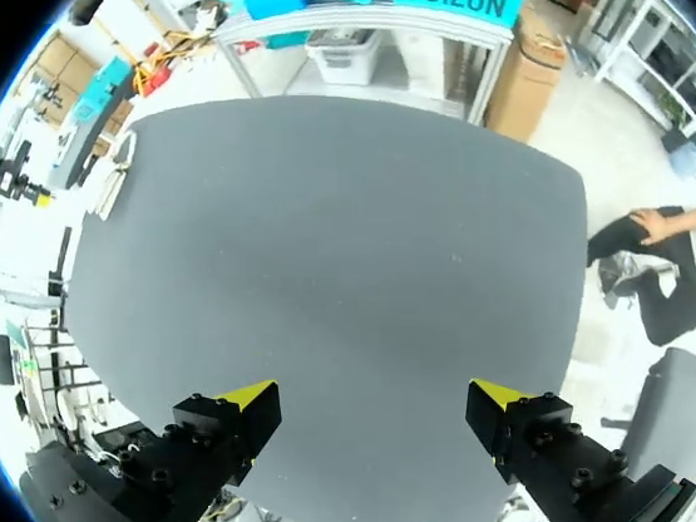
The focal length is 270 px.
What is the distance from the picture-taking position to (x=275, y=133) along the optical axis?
405 mm

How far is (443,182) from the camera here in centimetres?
34.0

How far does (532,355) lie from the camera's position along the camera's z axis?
27.0cm

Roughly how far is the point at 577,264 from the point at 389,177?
0.308 meters

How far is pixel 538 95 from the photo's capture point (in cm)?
54.9

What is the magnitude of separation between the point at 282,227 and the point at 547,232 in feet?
1.241

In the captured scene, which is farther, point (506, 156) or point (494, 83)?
point (494, 83)

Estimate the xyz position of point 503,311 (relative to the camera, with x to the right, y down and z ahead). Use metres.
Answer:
(0.196, 0.062, 0.291)

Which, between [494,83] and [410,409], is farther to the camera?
[494,83]

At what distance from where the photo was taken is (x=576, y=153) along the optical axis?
3.471 feet

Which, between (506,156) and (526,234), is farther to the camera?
(506,156)

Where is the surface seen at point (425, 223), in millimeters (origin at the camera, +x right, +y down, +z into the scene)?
(99, -49, 331)

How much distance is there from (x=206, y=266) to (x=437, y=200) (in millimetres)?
352

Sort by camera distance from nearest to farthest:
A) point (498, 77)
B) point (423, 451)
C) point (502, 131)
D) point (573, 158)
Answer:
point (423, 451)
point (498, 77)
point (502, 131)
point (573, 158)

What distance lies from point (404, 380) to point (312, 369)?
0.380 ft

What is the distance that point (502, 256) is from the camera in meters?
0.306

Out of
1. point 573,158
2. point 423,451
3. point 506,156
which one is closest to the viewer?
point 423,451

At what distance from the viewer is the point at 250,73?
3.121 feet

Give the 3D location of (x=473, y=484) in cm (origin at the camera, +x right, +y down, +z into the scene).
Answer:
(16.9, 31.1, 24.0)

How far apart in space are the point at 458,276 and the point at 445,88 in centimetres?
117.3

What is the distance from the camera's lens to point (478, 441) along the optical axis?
0.257 metres

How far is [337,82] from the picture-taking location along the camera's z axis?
1185 millimetres

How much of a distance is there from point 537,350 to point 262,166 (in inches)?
19.12
